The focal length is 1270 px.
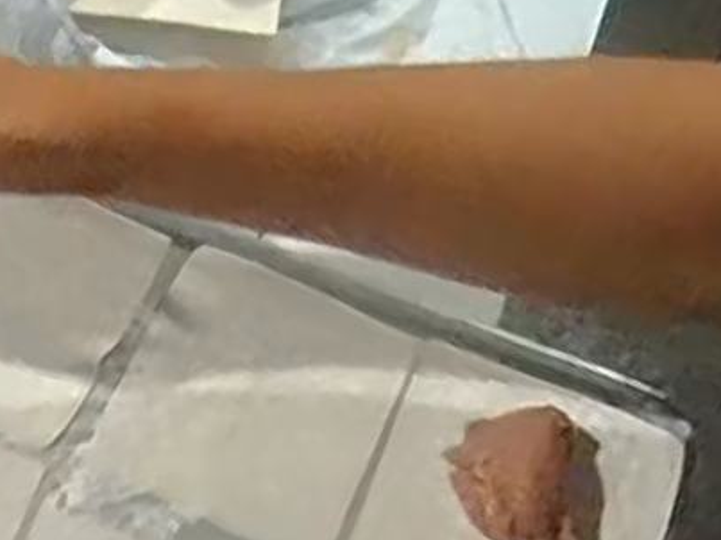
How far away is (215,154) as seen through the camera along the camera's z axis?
309 millimetres

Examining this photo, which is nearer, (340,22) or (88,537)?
(88,537)

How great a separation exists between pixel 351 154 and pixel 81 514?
0.140 meters

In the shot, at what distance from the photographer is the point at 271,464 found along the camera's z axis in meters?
0.384

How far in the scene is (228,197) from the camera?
12.48 inches

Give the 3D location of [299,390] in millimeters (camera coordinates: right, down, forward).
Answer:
(-19, 37, 395)

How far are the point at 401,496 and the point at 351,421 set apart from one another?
0.086ft

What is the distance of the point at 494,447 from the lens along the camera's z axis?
0.376 metres

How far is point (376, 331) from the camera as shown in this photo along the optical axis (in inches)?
16.04

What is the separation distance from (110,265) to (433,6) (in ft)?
0.539

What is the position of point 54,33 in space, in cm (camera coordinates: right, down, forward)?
(-10.2, -8.0, 41.5)

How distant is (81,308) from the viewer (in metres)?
0.396

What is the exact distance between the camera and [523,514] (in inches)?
14.31

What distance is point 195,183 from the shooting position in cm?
31.4

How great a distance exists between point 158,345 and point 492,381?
0.342 feet

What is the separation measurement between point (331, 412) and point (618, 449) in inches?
3.36

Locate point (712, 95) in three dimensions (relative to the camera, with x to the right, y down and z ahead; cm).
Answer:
(8.2, -4.2, 31.7)

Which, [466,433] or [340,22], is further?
[340,22]

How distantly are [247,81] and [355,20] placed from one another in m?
0.164

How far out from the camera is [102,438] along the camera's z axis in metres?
0.380
